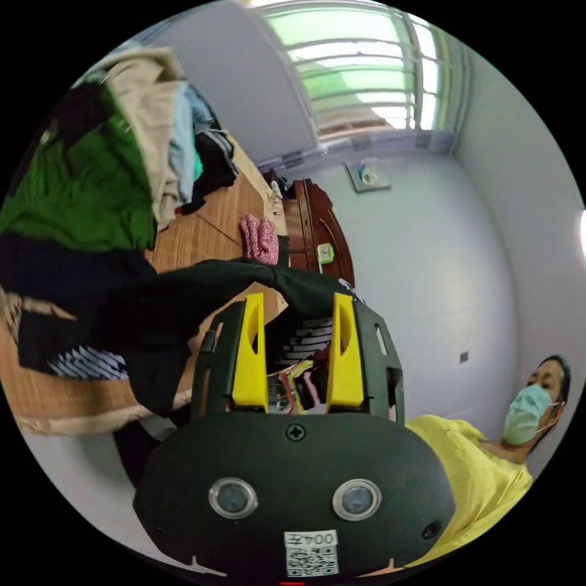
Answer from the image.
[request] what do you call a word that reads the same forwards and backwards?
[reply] A palindrome
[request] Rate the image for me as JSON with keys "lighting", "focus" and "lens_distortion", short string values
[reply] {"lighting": "bright, window overexposed", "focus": "mostly sharp, slightly soft in places", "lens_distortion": "strong fisheye"}
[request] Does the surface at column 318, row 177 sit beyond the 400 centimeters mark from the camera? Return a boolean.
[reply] False
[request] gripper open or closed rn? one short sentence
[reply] The gripper is open, with a gap between its yellow jaws.
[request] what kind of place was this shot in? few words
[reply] Indoor room with pale walls
